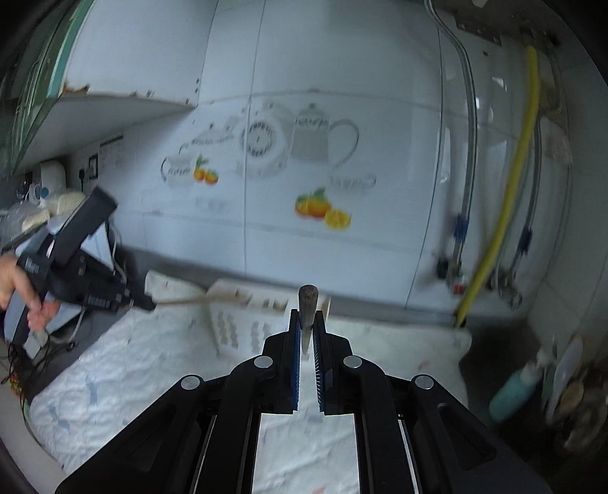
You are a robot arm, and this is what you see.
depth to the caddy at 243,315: 34 cm
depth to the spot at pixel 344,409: 7 cm
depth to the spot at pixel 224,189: 42 cm
